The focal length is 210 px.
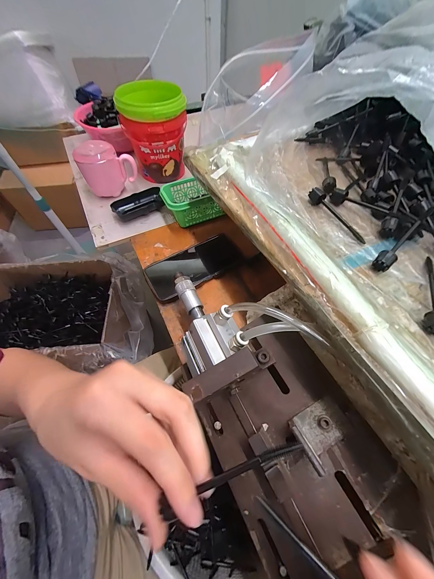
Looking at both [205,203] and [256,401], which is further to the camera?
[205,203]

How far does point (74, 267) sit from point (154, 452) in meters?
0.81

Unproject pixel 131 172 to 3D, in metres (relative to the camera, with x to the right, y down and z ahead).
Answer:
(-0.195, -0.267, 0.486)

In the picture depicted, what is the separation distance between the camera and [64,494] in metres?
0.27

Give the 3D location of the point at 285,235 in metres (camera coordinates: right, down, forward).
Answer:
(0.068, -0.054, 0.212)

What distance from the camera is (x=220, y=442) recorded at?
22.9cm

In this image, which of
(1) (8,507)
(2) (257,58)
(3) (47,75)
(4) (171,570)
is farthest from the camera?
(3) (47,75)

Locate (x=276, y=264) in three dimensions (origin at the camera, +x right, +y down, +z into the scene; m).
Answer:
(0.060, -0.025, 0.214)

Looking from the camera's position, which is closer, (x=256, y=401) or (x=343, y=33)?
(x=256, y=401)

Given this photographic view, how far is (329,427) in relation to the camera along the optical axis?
8.08 inches

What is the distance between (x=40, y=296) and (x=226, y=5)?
67.27 inches

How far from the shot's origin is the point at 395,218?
21.8 cm

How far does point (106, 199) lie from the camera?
1.605 feet

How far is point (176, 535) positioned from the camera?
31.1cm

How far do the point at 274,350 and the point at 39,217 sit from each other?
5.604 ft

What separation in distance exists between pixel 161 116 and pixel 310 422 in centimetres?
52.6

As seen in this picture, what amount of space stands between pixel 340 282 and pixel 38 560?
404 millimetres

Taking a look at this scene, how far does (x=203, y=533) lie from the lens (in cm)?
31.2

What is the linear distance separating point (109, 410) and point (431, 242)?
324 mm

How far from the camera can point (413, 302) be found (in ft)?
0.61

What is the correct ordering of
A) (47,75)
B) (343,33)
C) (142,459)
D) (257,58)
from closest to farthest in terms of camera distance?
1. (142,459)
2. (343,33)
3. (257,58)
4. (47,75)

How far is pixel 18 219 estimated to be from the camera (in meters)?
1.40

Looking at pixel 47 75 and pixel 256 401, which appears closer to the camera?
pixel 256 401
